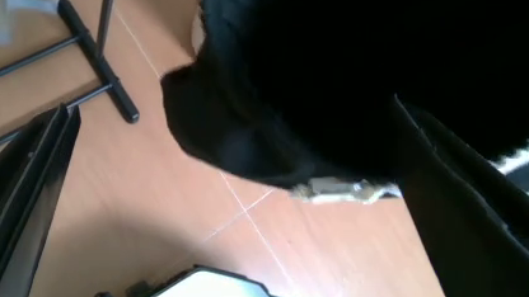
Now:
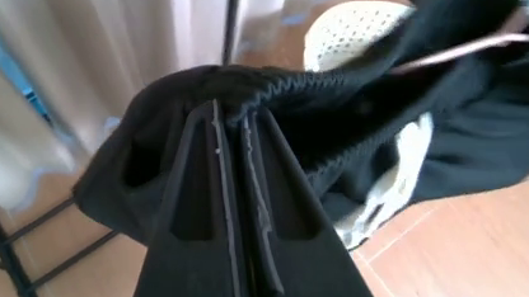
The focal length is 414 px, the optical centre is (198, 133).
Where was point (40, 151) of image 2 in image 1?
out of view
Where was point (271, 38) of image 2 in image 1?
out of view
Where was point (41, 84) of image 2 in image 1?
out of view
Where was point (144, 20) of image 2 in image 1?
out of view
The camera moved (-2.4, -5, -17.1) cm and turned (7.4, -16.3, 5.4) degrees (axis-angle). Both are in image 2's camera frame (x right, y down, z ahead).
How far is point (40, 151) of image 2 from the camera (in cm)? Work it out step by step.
In image 1: out of view, so can't triangulate
Estimated depth ≈ 118.0 cm
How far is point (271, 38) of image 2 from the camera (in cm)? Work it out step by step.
In image 1: out of view, so can't triangulate
Estimated depth ≈ 146.3 cm
